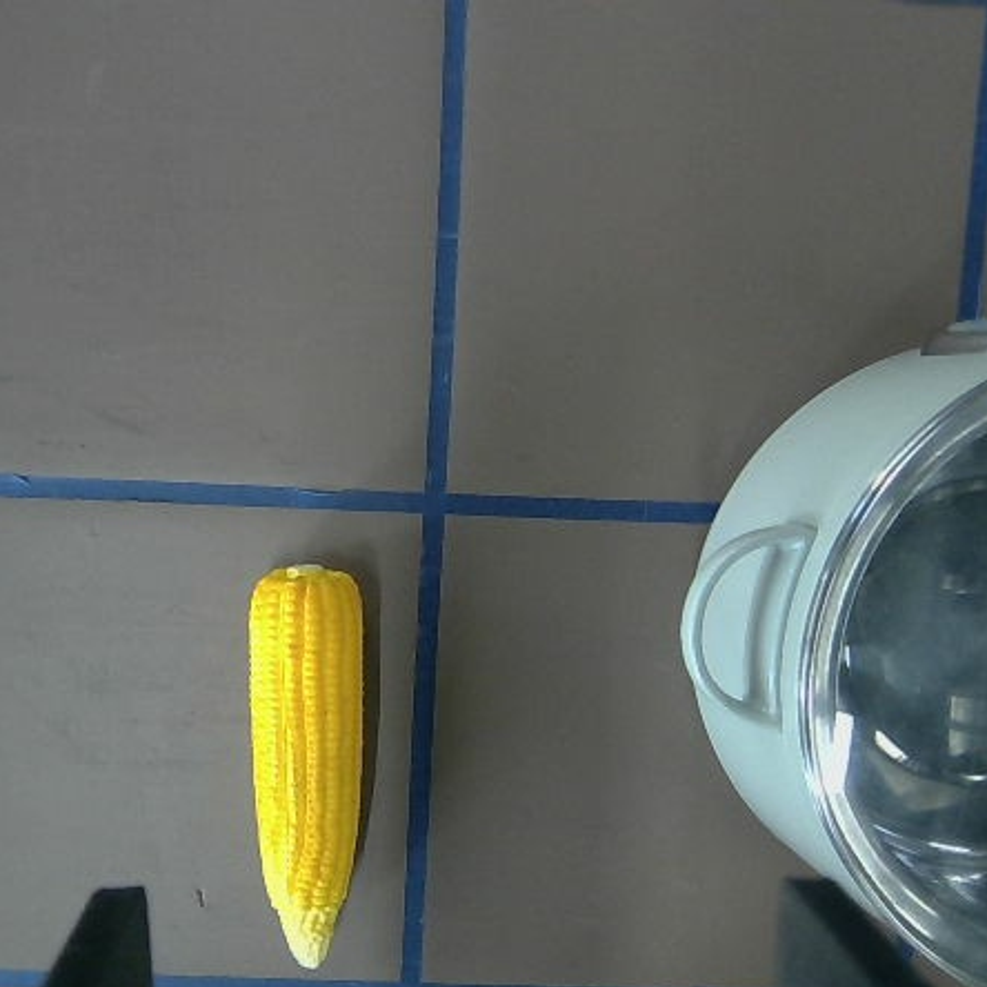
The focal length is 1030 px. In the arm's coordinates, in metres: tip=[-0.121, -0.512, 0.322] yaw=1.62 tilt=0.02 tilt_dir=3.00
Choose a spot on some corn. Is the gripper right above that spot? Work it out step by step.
Corn: at (307, 612)
Spot straight below the gripper: (399, 602)
Offset right in the picture ~ -0.039 m
Offset up in the picture ~ 0.003 m
Picture right, in the arm's axes = (cos(yaw), sin(yaw)) = (cos(1.62), sin(1.62)) = (-0.049, 0.999)
Picture up, in the arm's axes = (-sin(yaw), cos(yaw)) = (-0.999, -0.049)
Move = offset right * picture right + offset up * picture up = -0.039 * (-0.049, 0.999) + 0.003 * (-0.999, -0.049) = (-0.001, -0.039) m
Goal = tip + move = (-0.121, -0.512) + (-0.001, -0.039) = (-0.122, -0.551) m
Length of the move = sqrt((-0.001)**2 + (-0.039)**2) = 0.039 m
Lined up (within 0.02 m)? 0.039 >= 0.02, so no
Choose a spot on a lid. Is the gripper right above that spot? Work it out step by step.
Lid: at (943, 621)
Spot straight below the gripper: (399, 602)
Offset right in the picture ~ 0.231 m
Offset up in the picture ~ -0.003 m
Picture right, in the arm's axes = (cos(yaw), sin(yaw)) = (cos(1.62), sin(1.62)) = (-0.049, 0.999)
Picture up, in the arm's axes = (-sin(yaw), cos(yaw)) = (-0.999, -0.049)
Move = offset right * picture right + offset up * picture up = 0.231 * (-0.049, 0.999) + (-0.003) * (-0.999, -0.049) = (-0.008, 0.231) m
Goal = tip + move = (-0.121, -0.512) + (-0.008, 0.231) = (-0.129, -0.281) m
Length of the move = sqrt((-0.008)**2 + 0.231**2) = 0.231 m
Lined up (within 0.02 m)? 0.231 >= 0.02, so no
